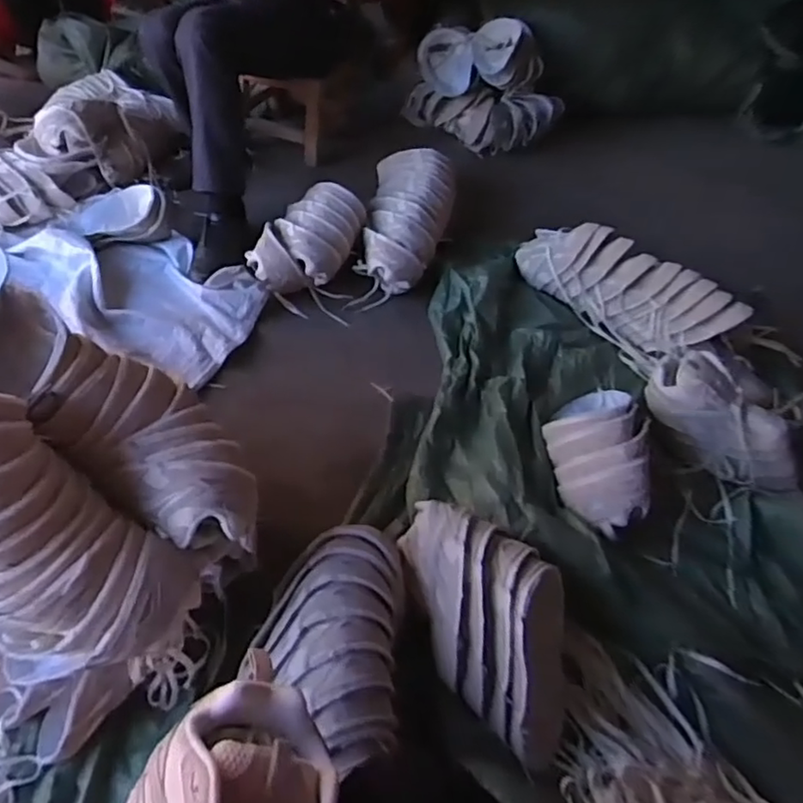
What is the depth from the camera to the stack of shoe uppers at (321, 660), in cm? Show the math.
Edges: (357, 525), (341, 779)
Physical size across the view ~ 30.4 cm
Size in the image = sqrt((357 - 341)**2 + (779 - 525)**2) = 255 px
Focal length ~ 630 px
Distance = focal length * physical size / size in the image = 630 * 30.4 / 255 = 75.1 cm
